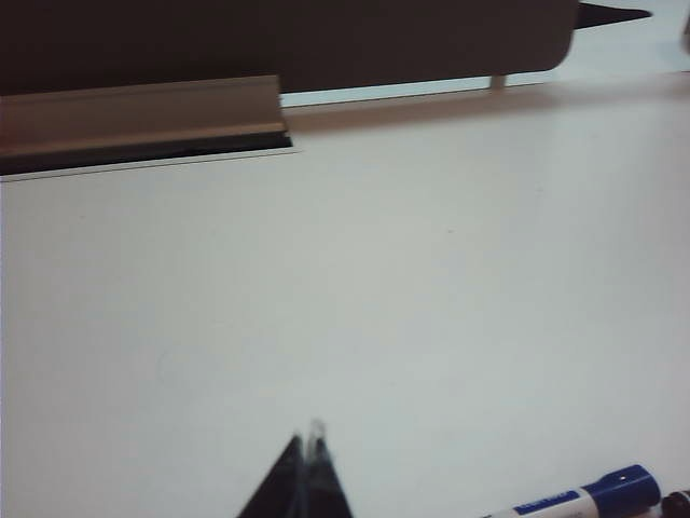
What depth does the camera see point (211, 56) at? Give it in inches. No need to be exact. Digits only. 23
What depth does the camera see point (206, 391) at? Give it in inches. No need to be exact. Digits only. 11
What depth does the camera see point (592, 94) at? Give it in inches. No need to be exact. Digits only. 27
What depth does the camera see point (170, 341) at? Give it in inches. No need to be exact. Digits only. 12
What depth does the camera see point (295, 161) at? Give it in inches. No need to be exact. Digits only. 21
